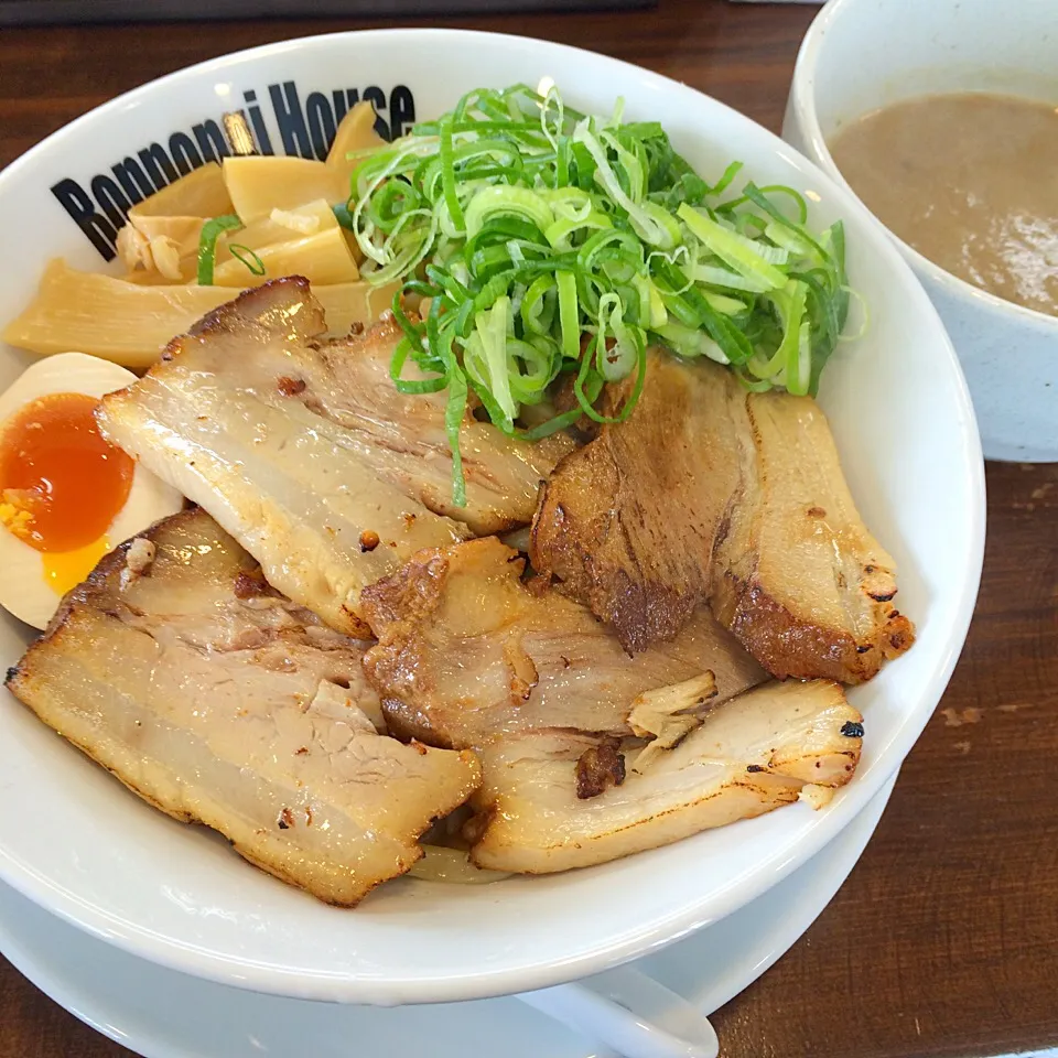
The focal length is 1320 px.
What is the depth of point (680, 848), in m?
0.236
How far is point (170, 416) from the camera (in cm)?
26.5
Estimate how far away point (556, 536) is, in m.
0.251
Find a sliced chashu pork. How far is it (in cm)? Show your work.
Position in the image: (314, 450)
Edges: (146, 377), (522, 522)
Apparent size = sqrt((522 - 146)^2 + (522 - 377)^2) = 403 px
Actual size ≈ 8.2 cm
Depth = focal length * actual size / apparent size = 1320 * 8.2 / 403 = 26.9 cm
